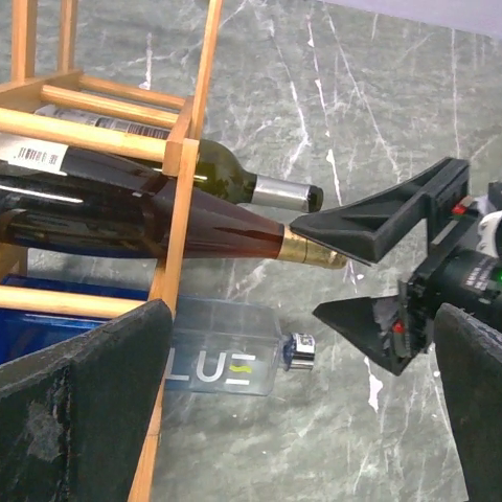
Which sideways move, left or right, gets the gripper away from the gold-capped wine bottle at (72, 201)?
Right.
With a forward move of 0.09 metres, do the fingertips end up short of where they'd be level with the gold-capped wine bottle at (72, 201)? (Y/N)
Y.
